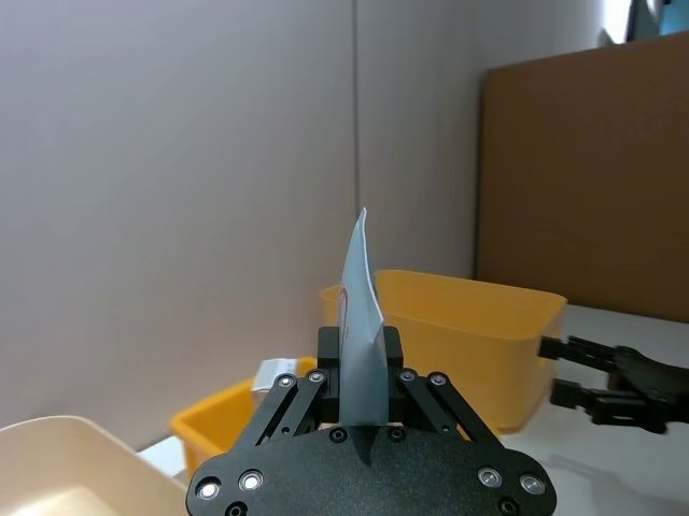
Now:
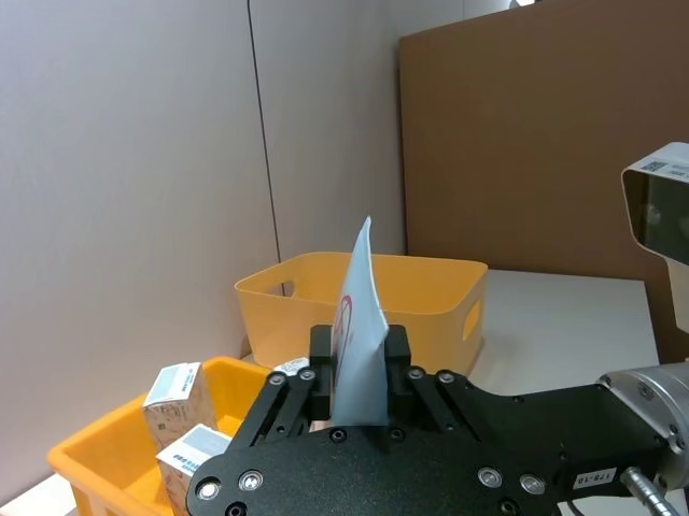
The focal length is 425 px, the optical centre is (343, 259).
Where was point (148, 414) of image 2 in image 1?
[254, 397]
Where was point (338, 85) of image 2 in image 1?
[426, 114]
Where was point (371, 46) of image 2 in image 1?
[460, 78]
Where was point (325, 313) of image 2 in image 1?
[406, 327]
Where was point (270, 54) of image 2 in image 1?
[369, 84]
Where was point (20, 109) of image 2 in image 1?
[173, 129]
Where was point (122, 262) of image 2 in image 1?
[231, 263]
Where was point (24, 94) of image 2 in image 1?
[177, 117]
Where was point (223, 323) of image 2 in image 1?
[305, 326]
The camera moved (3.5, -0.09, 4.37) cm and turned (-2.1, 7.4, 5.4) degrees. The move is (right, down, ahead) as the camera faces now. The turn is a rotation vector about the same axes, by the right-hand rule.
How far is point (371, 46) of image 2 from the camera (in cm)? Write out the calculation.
Same point in image 1: (460, 78)
Lens distortion: small
Without the rotation = (460, 78) rotated by (2.1, -7.4, -5.4) degrees = (386, 56)
Disparity in x = 386 - 371 = 15 px
Pixels from centre = 386 - 343 = 43 px
Depth = (focal length * move right - pixels from centre * move ahead) / disparity = (425 * 3.5 - 43 * 4.37) / 15 = (1487.5 - 187.91) / 15 = 1299.59 / 15 = 86.6 cm
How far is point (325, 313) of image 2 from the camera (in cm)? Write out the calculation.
Same point in image 1: (406, 327)
Lens distortion: small
Without the rotation = (406, 327) rotated by (2.1, -7.4, -5.4) degrees = (356, 307)
Disparity in x = 356 - 325 = 31 px
Pixels from centre = 356 - 343 = 13 px
Depth = (focal length * move right - pixels from centre * move ahead) / disparity = (425 * 3.5 - 13 * 4.37) / 31 = (1487.5 - 56.81) / 31 = 1430.69 / 31 = 46.2 cm
